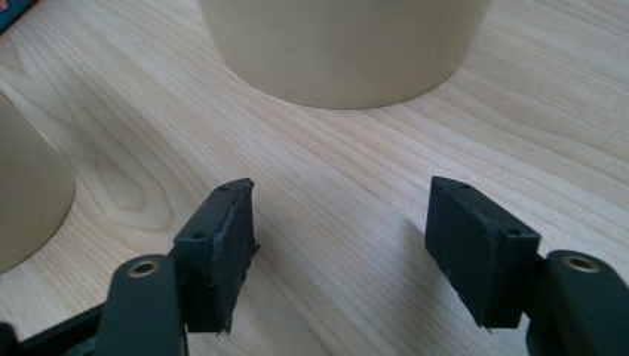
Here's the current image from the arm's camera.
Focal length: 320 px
What's the camera depth reading for the spot at (447, 110)? 137 mm.
Is the camera closer to the spot at (25, 156) than to the spot at (524, 233)? No.
What's the straight distance from the spot at (447, 110) over to the spot at (592, 157)? I get 57 mm.
I'd like the distance from the camera to the spot at (31, 202). Close to 98 mm.
Is the distance from the camera to the spot at (410, 270) greater than the distance to the spot at (229, 28)? No.
Looking at this photo, what's the depth of the spot at (592, 157)? Its depth is about 124 mm.
